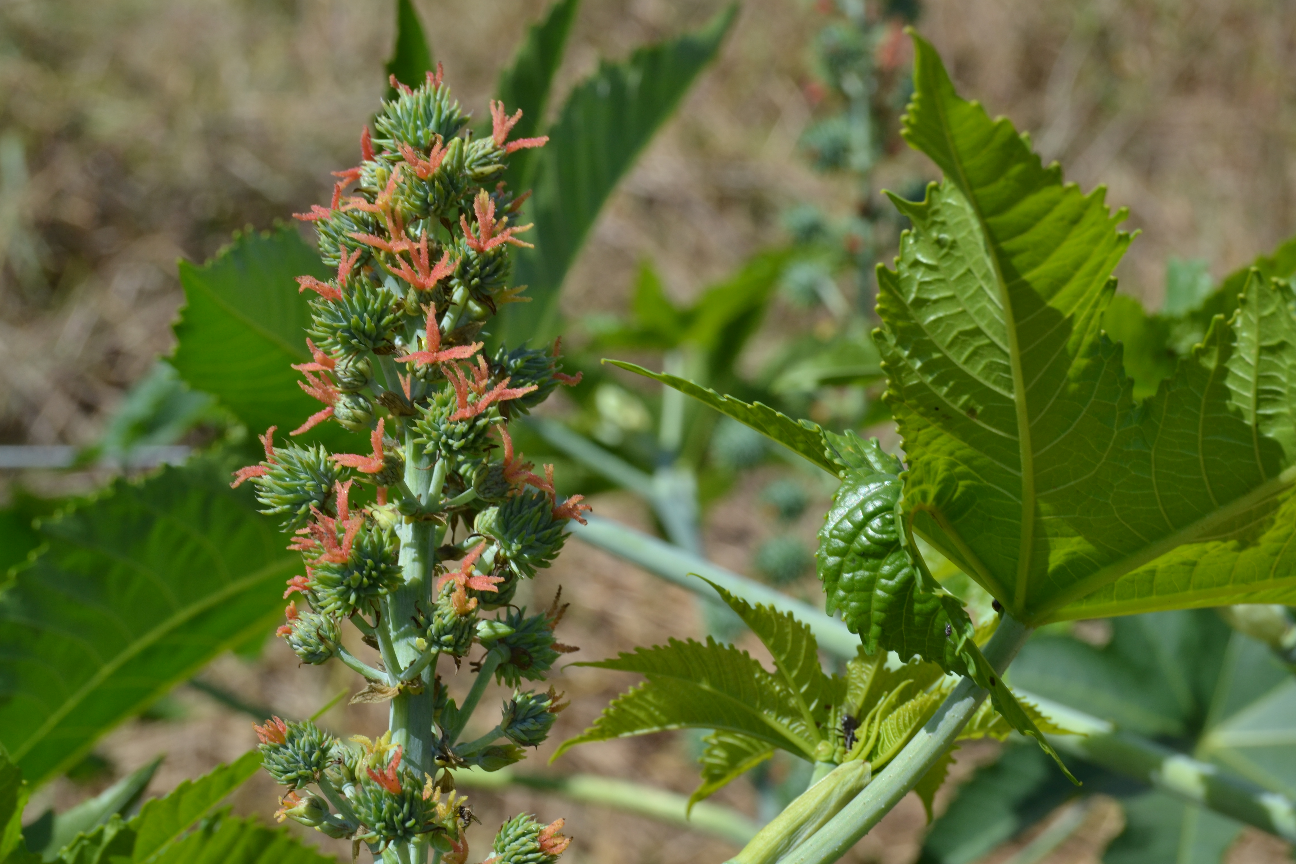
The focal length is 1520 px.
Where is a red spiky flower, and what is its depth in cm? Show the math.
Position in the image: (434, 345)
Edge pixels: (397, 358), (480, 350)
Size in the image = √((480 − 397)² + (358 − 350)²) = 83 px
True size ≈ 1.5 cm
Depth = focal length × true size ÷ size in the image = 1520 × 1.5 ÷ 83 = 27.5 cm
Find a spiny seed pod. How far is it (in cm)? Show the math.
Position in the image: (298, 483)
Edge pixels: (262, 512), (331, 459)
Size in the image = √((331 − 262)² + (512 − 459)²) = 87 px
True size ≈ 1.6 cm
Depth = focal length × true size ÷ size in the image = 1520 × 1.6 ÷ 87 = 28.0 cm
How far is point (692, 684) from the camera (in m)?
0.30
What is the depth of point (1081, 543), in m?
0.29
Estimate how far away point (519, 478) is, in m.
0.27
